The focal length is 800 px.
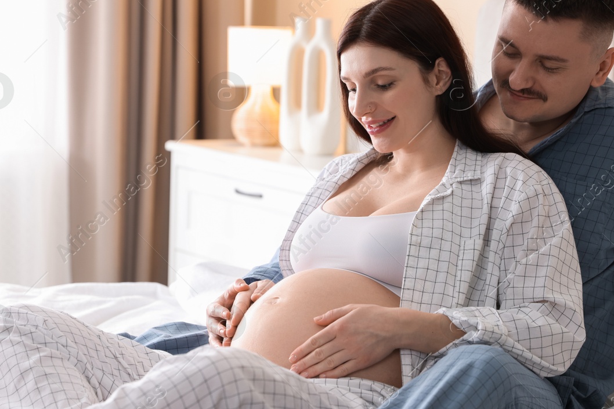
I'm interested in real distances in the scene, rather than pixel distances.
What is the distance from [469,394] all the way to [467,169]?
18.8 inches

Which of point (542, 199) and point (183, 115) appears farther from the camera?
point (183, 115)

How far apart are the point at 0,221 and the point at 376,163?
6.46 ft

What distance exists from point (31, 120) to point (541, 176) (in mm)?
2284

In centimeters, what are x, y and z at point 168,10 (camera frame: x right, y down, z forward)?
(-57, -79, 332)

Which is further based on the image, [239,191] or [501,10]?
[239,191]

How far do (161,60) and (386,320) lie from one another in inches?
94.8

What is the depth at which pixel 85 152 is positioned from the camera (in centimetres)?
323

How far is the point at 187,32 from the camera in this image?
334cm

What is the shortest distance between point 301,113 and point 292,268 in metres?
1.39

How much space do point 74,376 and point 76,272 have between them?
2.24m

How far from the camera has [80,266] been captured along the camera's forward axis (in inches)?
130

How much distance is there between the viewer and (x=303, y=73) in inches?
113

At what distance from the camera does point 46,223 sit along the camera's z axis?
315cm

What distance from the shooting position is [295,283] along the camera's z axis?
53.5 inches

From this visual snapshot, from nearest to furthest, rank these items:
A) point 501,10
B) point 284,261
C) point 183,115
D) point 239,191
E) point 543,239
point 543,239 → point 284,261 → point 501,10 → point 239,191 → point 183,115

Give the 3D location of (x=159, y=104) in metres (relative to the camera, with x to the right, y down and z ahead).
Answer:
(-0.62, -0.42, 3.39)

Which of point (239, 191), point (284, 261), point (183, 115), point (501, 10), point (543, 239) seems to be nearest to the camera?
point (543, 239)

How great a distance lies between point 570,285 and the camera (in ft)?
4.11

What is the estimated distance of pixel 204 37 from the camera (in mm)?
3468

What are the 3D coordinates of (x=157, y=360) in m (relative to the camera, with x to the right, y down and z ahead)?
(-0.24, 0.25, 1.31)

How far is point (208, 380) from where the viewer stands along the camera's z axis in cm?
96

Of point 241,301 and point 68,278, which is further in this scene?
point 68,278
